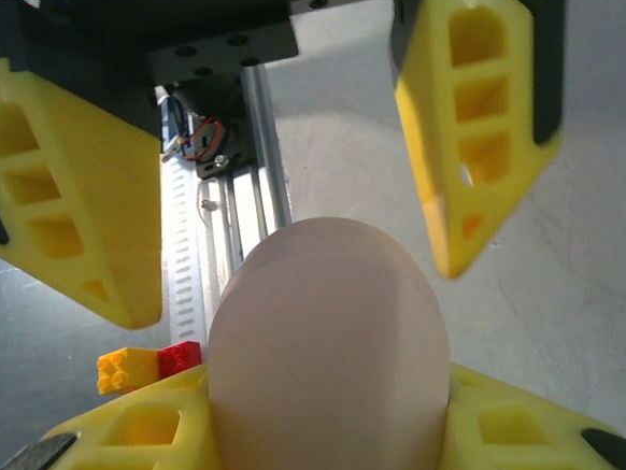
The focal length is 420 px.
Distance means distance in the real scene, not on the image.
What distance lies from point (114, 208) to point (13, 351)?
1.661 feet

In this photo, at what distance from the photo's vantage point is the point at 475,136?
88 millimetres

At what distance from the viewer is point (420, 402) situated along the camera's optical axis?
70mm

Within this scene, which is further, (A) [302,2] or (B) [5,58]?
(A) [302,2]

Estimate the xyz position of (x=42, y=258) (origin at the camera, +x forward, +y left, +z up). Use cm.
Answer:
(9.3, 6.0, -0.5)

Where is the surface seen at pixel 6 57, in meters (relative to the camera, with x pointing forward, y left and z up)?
(0.081, 0.059, 0.034)

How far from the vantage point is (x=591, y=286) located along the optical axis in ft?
0.970

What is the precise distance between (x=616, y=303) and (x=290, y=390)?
1.007 ft

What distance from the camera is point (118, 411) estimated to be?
69mm

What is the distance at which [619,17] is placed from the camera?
0.347m

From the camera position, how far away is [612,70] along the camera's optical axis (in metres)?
0.335

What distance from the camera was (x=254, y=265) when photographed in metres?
0.069

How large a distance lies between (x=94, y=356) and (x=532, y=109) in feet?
1.559

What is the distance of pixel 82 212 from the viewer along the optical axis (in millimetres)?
93

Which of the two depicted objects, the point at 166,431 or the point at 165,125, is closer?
the point at 166,431

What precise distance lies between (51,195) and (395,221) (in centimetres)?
30.1

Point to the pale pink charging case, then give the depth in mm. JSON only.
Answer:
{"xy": [330, 345], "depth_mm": 66}

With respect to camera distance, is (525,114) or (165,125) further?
(165,125)
